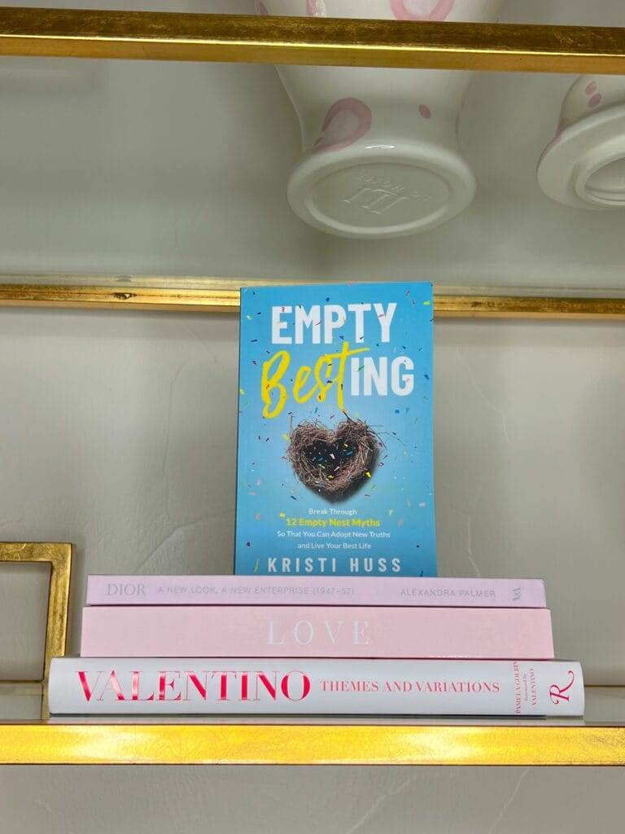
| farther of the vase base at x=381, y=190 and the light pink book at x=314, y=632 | the vase base |
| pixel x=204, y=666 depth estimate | 841 millimeters |
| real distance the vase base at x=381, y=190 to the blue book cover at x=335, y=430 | 175 millimeters |
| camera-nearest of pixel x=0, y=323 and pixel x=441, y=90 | pixel x=441, y=90 |
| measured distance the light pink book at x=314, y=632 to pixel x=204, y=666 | 69 millimeters |
